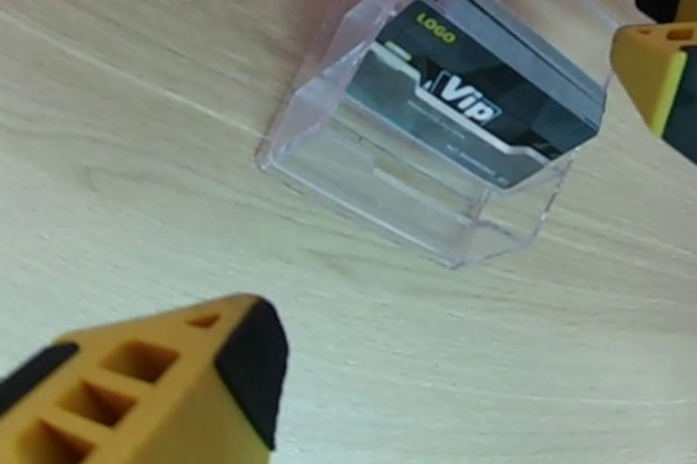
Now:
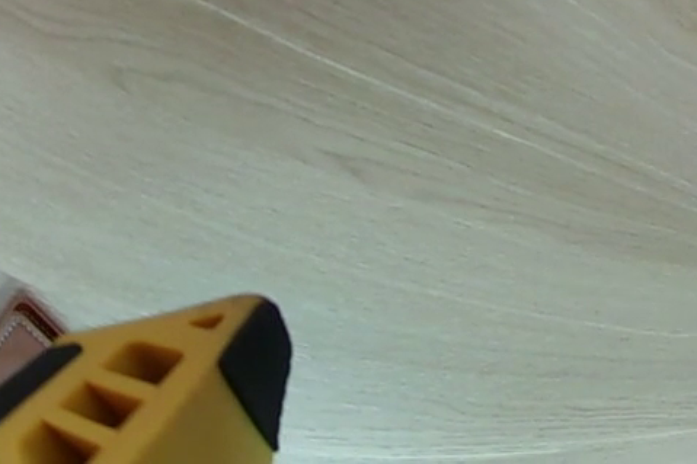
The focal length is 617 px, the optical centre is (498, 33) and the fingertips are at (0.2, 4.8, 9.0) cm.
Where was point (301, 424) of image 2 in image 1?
out of view
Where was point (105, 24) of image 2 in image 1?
[71, 119]
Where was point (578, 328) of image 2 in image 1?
[573, 405]
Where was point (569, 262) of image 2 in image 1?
[565, 343]
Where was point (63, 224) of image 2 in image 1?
[41, 326]
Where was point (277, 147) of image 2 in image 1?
[259, 248]
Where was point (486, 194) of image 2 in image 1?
[480, 283]
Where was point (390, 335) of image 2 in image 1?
[380, 426]
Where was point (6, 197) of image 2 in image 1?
out of view
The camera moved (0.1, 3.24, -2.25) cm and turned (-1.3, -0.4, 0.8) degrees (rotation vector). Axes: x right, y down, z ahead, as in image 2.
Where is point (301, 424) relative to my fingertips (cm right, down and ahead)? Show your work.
Same point in image 1: out of view, so can't triangulate
Depth by eye: about 21.8 cm
Right of the camera: about -8.8 cm
Down from the camera: about 17.4 cm
From the fingertips = (right, down, depth) - fingertips = (-8.8, 17.4, 21.8) - (0.2, 4.8, 9.0) = (-9.0, 12.6, 12.8) cm
If I closed now, would that point be between the fingertips? no
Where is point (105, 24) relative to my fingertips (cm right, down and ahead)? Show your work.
Same point in image 1: (71, 119)
Lens distortion: too large to triangulate
Depth by eye: about 19.9 cm
Right of the camera: about -15.2 cm
Down from the camera: about -0.4 cm
From the fingertips = (right, down, depth) - fingertips = (-15.2, -0.4, 19.9) - (0.2, 4.8, 9.0) = (-15.4, -5.2, 10.9) cm
If I closed now, would that point be between the fingertips? no
